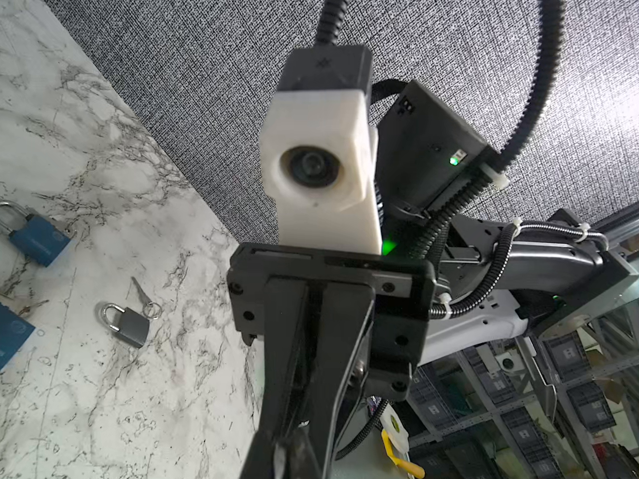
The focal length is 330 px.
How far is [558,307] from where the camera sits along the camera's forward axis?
0.401m

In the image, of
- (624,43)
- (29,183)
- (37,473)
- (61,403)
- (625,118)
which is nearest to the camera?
(37,473)

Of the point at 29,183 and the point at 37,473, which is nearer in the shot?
the point at 37,473

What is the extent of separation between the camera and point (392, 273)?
0.159m

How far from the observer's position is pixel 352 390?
15.5 centimetres

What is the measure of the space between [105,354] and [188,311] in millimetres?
134

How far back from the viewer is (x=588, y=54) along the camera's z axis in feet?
2.037

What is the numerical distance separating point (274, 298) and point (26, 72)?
457 mm

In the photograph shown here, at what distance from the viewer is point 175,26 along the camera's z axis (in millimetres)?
561

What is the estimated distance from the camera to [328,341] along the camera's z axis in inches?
5.04

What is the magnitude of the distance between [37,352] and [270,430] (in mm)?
249

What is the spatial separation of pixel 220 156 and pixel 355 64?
0.583 meters

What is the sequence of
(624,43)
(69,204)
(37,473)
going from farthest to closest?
(624,43), (69,204), (37,473)

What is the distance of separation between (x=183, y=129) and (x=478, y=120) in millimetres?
550

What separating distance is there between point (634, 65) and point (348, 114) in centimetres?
76.7

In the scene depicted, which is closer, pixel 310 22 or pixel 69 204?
pixel 69 204

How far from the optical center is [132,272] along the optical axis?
0.352 meters

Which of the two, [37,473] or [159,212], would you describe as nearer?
[37,473]

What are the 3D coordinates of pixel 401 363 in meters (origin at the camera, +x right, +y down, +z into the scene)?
(0.040, 0.059, 0.170)

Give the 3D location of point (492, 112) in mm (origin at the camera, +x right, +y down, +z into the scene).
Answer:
(303, -209, 649)

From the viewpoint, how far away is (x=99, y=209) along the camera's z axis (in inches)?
14.01

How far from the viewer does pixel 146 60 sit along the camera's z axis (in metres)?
0.574

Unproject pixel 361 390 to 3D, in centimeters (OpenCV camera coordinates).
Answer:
(2.0, 7.0, 16.0)
